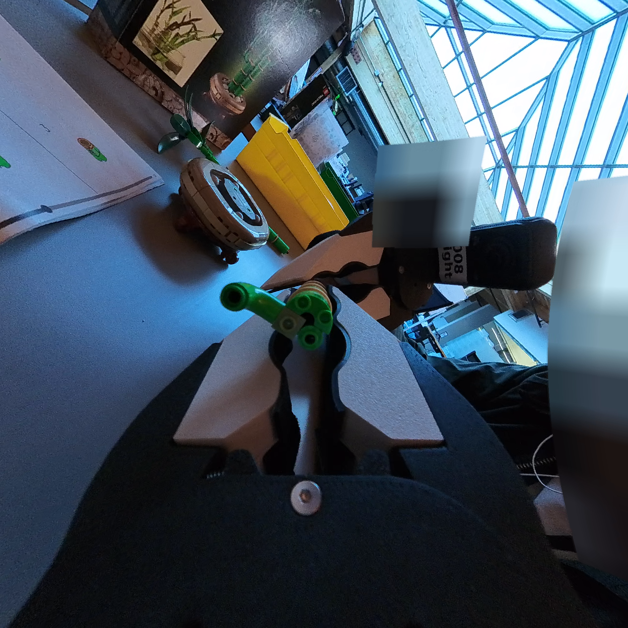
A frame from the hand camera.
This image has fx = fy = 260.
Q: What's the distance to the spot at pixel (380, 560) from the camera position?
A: 43 mm
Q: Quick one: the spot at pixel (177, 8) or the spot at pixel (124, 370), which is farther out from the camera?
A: the spot at pixel (177, 8)
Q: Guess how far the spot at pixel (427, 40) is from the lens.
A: 4654 mm
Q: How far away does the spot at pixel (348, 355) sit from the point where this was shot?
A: 89 mm
